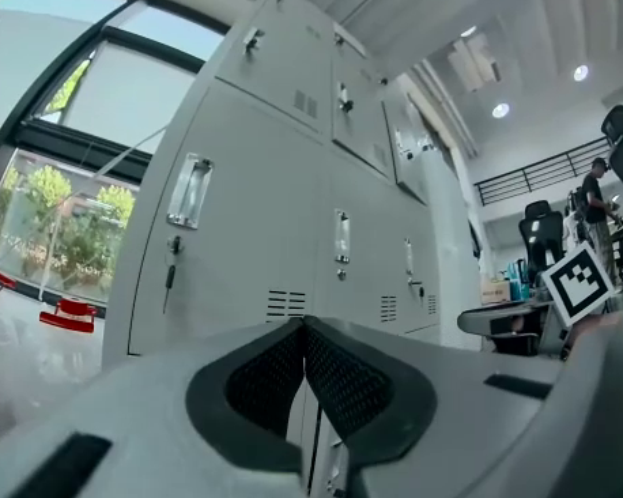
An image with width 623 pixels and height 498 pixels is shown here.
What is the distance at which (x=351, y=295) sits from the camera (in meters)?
0.412

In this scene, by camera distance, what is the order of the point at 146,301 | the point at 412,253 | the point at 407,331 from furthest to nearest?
the point at 412,253 → the point at 407,331 → the point at 146,301

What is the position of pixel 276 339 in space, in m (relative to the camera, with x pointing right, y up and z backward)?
(-0.015, -0.041, -0.090)

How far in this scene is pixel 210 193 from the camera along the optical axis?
259mm

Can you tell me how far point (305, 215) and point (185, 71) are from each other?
1428mm

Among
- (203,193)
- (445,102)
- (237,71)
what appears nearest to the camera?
(203,193)

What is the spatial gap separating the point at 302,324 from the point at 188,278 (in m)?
0.194

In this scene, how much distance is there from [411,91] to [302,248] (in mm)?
5151

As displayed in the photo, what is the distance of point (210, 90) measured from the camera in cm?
26.3

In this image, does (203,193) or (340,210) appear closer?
(203,193)

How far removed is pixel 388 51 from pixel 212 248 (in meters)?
2.434

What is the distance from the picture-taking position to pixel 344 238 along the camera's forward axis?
42.1cm

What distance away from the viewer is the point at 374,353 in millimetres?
77

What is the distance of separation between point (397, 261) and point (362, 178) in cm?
24.3

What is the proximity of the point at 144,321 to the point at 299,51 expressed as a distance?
0.716m

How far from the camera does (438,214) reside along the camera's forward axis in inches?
31.49

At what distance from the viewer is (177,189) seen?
230 millimetres

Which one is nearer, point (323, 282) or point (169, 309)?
point (169, 309)

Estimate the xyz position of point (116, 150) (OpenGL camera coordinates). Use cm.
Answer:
(-87.8, 41.5, -62.2)

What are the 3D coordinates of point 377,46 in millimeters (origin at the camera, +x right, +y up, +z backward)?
(734, 2018, -1461)

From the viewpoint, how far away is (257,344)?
3.29 inches

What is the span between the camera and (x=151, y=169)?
0.684 feet

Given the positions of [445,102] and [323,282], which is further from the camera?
[445,102]
